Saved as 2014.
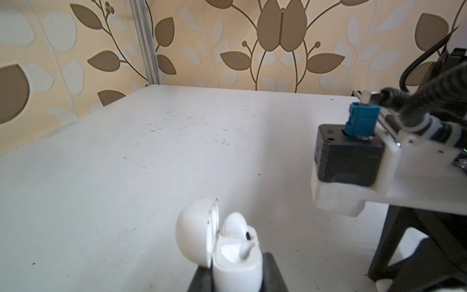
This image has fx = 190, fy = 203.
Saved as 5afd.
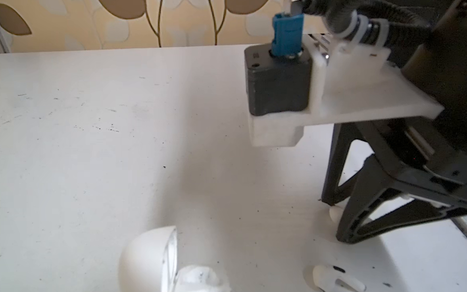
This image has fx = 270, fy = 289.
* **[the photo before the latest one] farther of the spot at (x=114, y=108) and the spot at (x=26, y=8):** The spot at (x=114, y=108).
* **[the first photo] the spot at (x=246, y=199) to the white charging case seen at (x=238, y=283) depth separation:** 0.185 m.
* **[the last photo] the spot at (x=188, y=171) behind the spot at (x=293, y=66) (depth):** 0.138 m.
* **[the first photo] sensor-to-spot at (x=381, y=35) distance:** 0.557 m.
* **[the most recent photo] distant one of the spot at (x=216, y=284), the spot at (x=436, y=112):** The spot at (x=436, y=112).
